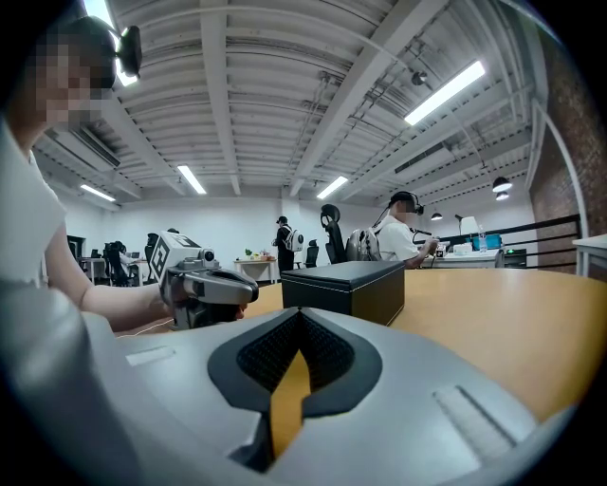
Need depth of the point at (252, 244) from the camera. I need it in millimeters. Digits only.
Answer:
3645
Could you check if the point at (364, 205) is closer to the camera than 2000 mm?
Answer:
No.
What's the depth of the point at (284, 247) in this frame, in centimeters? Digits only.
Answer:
252.6
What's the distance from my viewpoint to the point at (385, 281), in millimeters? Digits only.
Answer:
223
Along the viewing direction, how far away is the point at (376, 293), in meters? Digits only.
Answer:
0.201
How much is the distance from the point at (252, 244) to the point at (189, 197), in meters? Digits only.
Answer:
2.280
